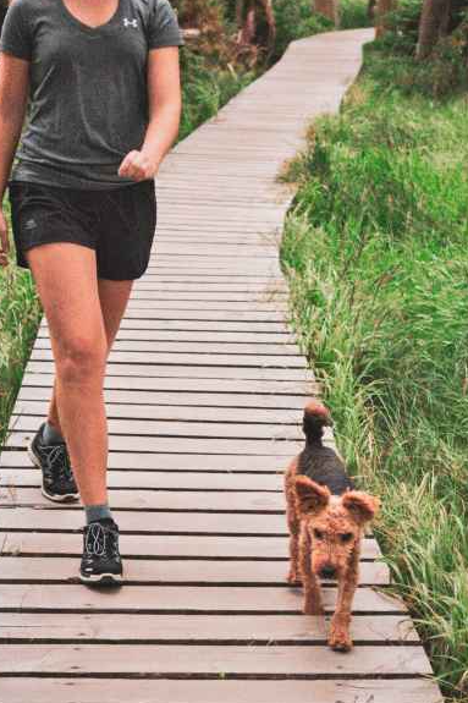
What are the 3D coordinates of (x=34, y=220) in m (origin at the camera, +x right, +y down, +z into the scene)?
(-0.63, -0.42, 3.44)

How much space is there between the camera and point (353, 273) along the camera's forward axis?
7055mm

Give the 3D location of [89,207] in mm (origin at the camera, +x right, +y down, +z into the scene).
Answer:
(-464, -465, 3476)

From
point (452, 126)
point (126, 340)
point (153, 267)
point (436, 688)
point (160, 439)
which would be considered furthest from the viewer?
point (452, 126)

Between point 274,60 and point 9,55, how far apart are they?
67.7ft

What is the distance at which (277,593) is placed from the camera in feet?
11.9

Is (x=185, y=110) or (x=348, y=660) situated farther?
(x=185, y=110)

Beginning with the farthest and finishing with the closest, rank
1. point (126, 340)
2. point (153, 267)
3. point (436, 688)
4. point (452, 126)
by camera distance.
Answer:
point (452, 126) > point (153, 267) > point (126, 340) > point (436, 688)

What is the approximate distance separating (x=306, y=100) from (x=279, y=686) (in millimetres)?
13189

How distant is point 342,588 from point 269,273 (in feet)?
14.2

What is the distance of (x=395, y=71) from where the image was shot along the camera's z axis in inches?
703

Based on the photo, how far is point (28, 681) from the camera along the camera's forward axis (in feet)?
10.2

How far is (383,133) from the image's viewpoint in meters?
11.6

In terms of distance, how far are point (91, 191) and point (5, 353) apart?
2.33 metres

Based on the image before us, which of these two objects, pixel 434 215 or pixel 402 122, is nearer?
pixel 434 215

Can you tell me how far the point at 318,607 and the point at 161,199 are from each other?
632cm

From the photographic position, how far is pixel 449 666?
3.43 metres

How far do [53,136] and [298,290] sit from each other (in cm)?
341

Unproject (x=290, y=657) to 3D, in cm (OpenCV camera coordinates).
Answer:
(17, 91, 328)

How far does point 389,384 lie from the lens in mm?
5717

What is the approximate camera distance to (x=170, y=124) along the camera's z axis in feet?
11.2

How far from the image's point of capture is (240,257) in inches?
304

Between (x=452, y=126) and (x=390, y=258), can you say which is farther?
(x=452, y=126)
